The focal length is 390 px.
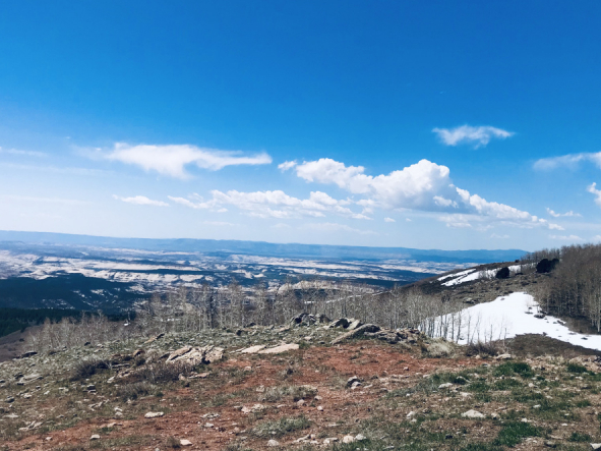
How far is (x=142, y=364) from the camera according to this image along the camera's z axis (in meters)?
32.7

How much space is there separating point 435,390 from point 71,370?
27.8m

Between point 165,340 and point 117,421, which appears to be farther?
point 165,340

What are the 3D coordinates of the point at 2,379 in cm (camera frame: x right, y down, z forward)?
(-2498, 1304, 3545)

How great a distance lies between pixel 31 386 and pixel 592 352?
293ft

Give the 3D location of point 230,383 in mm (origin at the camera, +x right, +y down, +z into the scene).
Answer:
(-4447, 10315, 26444)

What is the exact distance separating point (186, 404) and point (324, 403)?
26.2ft

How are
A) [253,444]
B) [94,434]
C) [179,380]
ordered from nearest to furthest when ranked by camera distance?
1. [253,444]
2. [94,434]
3. [179,380]

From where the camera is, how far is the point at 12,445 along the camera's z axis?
18.2 metres

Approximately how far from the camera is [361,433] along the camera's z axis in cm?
1502

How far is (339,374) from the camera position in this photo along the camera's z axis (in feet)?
87.4

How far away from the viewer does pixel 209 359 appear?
32.5 meters

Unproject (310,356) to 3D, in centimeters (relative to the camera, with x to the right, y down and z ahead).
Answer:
(93, 1064, 3217)

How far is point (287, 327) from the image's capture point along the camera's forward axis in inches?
2003

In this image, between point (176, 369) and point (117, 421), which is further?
point (176, 369)

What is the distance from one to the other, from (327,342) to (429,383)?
58.3ft

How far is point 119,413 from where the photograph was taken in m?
21.8

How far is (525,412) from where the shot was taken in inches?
593

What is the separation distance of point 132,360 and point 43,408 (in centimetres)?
1117

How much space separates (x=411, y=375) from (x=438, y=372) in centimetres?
175

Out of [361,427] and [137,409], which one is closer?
[361,427]

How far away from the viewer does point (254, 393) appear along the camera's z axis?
23724 millimetres

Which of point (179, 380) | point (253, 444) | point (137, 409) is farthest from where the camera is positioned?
point (179, 380)
